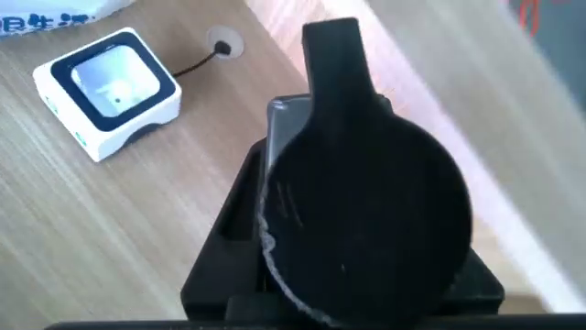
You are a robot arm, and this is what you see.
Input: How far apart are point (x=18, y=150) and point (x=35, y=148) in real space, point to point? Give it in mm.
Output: roughly 13 mm
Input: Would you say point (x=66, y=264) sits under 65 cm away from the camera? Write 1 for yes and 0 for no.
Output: 1
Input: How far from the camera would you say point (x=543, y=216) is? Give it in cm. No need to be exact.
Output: roughly 22 cm
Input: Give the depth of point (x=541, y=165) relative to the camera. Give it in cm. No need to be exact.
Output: roughly 24 cm
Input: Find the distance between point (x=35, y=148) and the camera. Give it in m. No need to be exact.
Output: roughly 0.30 m
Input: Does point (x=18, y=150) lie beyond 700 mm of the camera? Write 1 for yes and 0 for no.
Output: 0
